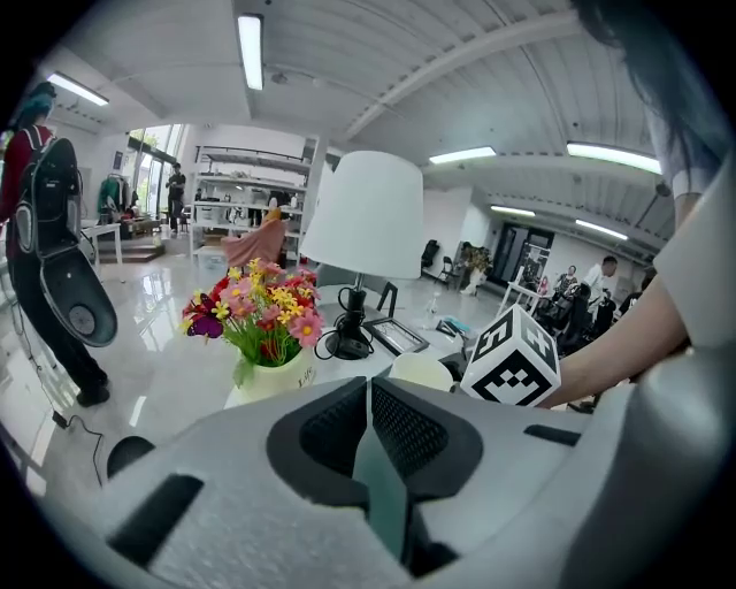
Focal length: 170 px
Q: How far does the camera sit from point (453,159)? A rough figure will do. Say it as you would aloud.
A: two hundred twenty-nine centimetres
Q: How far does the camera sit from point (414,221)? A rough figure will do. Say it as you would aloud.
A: twenty-four centimetres
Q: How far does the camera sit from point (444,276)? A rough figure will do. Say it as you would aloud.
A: four hundred forty-eight centimetres
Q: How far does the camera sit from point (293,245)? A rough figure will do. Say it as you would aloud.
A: three hundred centimetres
